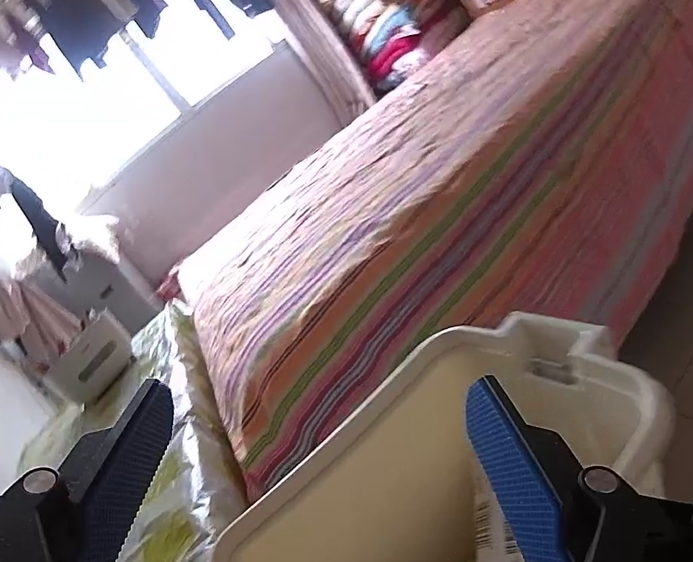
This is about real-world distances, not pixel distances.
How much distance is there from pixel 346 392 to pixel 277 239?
1.508 ft

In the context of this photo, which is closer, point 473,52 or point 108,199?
point 473,52

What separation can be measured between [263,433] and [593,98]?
0.608 metres

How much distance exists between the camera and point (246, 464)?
1.308 feet

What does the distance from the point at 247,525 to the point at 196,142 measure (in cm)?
285.3

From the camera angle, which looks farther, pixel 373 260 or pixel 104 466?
pixel 373 260

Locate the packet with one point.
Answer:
(493, 524)

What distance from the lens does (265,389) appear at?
0.433m

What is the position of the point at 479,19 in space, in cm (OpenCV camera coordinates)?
(73.6, -139.9, 217.5)

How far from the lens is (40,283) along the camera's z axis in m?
1.931

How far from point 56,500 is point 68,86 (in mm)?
3072

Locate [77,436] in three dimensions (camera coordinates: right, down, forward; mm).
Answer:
(-489, 291, 725)

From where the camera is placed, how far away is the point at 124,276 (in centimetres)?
216.8

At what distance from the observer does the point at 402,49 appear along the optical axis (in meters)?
2.414

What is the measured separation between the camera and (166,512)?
0.323 m

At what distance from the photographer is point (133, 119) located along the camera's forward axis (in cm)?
259.5

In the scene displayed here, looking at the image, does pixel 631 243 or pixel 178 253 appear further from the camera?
pixel 178 253

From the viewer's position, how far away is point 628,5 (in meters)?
0.651
